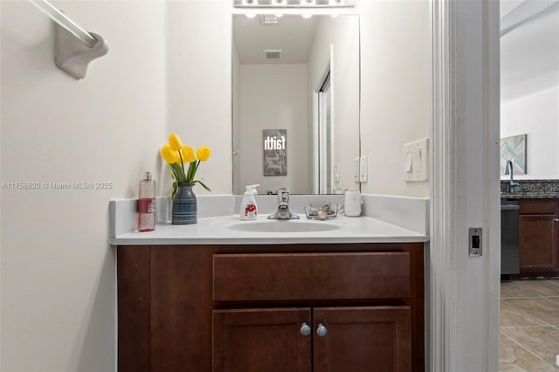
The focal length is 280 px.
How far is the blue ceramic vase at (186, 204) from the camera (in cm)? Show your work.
Edge pixels: (184, 183), (184, 224)
Actual size: about 16.0 cm
Size in pixels = 224 - 183 = 41 px
Depth = focal length * actual size / size in pixels = 280 * 16.0 / 41 = 109.3 cm
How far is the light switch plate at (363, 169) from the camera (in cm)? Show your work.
Edge pixels: (363, 155), (363, 182)
Actual size: about 13.0 cm
Size in pixels = 182 - 155 = 27 px
Depth = focal length * actual size / size in pixels = 280 * 13.0 / 27 = 134.8 cm
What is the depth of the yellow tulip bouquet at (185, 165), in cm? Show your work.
Edge pixels: (173, 133), (173, 198)
Actual size: about 25.6 cm
Size in pixels = 198 - 133 = 65 px
Depth = focal length * actual size / size in pixels = 280 * 25.6 / 65 = 110.3 cm
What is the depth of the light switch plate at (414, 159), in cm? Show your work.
Edge pixels: (416, 140), (416, 181)
Actual size: about 12.7 cm
Size in pixels = 181 - 140 = 41 px
Depth = focal length * actual size / size in pixels = 280 * 12.7 / 41 = 86.7 cm
